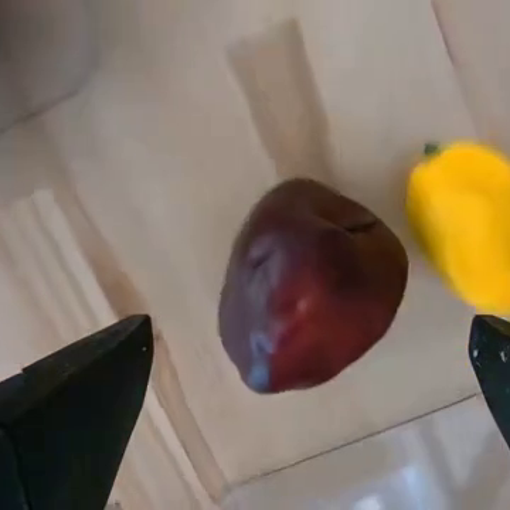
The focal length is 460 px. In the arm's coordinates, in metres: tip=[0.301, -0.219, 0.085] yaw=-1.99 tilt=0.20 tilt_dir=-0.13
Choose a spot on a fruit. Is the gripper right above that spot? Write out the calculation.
Fruit: pixel (318, 264)
Where the gripper would land: (314, 302)
Offset right in the picture ≈ 0.001 m
Offset up in the picture ≈ 0.012 m
Picture right, in the arm's axes = (cos(yaw), sin(yaw)) = (cos(-1.99), sin(-1.99)) = (-0.407, -0.913)
Picture up, in the arm's axes = (-sin(yaw), cos(yaw)) = (0.913, -0.407)
Move = offset right × picture right + offset up × picture up = 0.001 × (-0.407, -0.913) + 0.012 × (0.913, -0.407) = (0.011, -0.006) m
Goal = tip + move = (0.301, -0.219) + (0.011, -0.006) = (0.312, -0.225) m
Distance to move = √(0.011² + (-0.006)²) = 0.013 m
Lined up (within 0.02 m)? 0.013 < 0.02, so yes
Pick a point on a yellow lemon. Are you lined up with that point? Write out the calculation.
Yellow lemon: pixel (490, 234)
Where the gripper would land: (314, 302)
Offset right in the picture ≈ 0.059 m
Offset up in the picture ≈ 0.020 m
Picture right, in the arm's axes = (cos(yaw), sin(yaw)) = (cos(-1.99), sin(-1.99)) = (-0.407, -0.913)
Picture up, in the arm's axes = (-sin(yaw), cos(yaw)) = (0.913, -0.407)
Move = offset right × picture right + offset up × picture up = 0.059 × (-0.407, -0.913) + 0.020 × (0.913, -0.407) = (-0.006, -0.062) m
Goal = tip + move = (0.301, -0.219) + (-0.006, -0.062) = (0.295, -0.281) m
Distance to move = √((-0.006)² + (-0.062)²) = 0.062 m
Lined up (within 0.02 m)? 0.062 ≥ 0.02, so no
